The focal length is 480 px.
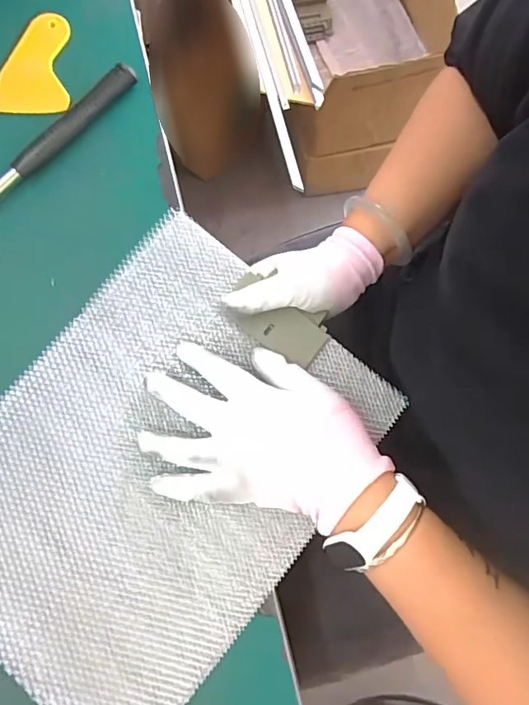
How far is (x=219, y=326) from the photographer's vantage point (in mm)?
390

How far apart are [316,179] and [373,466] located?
883 mm

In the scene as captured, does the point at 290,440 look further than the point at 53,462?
No

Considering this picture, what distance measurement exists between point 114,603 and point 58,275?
28.4 centimetres

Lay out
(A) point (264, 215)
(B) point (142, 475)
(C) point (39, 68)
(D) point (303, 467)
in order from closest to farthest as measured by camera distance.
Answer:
(D) point (303, 467), (B) point (142, 475), (C) point (39, 68), (A) point (264, 215)

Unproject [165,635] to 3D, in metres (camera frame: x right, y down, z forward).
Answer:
(-0.070, 0.200, 0.363)

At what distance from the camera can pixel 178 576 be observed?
37.0 centimetres

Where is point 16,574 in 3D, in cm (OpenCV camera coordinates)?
(-17.8, 15.9, 37.0)

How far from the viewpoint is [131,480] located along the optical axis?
38.0 cm

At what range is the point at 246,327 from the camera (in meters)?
0.389

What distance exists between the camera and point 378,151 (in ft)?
3.302

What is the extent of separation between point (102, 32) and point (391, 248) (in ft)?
1.321

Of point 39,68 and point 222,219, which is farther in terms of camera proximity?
point 222,219

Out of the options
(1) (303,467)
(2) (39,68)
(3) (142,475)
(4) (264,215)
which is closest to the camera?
(1) (303,467)

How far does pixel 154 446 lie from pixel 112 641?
0.139m

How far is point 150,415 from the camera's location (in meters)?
0.383

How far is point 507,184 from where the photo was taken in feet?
0.808

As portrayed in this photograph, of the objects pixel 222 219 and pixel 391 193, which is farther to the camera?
pixel 222 219

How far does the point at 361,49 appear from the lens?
2.883ft

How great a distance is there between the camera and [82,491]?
0.379 m

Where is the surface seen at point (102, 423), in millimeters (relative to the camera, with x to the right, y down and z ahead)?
(-125, 53, 385)

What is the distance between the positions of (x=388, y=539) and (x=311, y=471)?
6.4cm

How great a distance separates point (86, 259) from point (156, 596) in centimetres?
30.1
